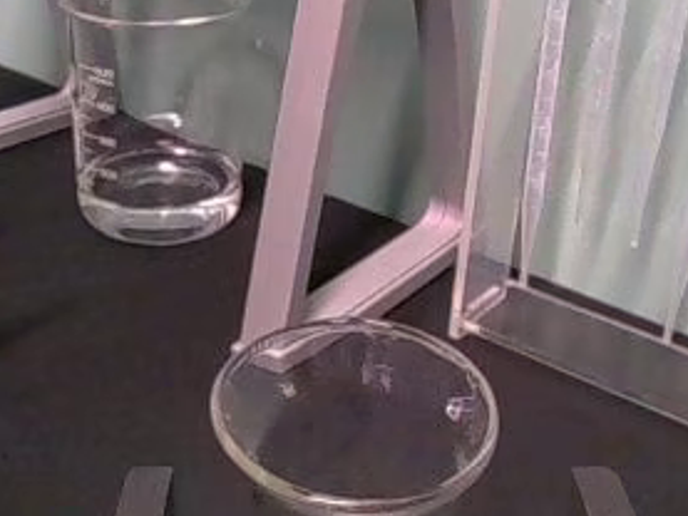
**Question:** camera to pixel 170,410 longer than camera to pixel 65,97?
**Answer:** No

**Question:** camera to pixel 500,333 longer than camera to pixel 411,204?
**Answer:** No

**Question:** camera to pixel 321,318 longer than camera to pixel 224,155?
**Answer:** No

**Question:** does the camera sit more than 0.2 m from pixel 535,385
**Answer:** Yes

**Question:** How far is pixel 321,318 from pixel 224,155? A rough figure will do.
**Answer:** The distance from pixel 321,318 to pixel 224,155 is 0.13 m.

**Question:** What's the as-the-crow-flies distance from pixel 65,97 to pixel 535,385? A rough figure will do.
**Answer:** From pixel 65,97 to pixel 535,385 it is 0.38 m.

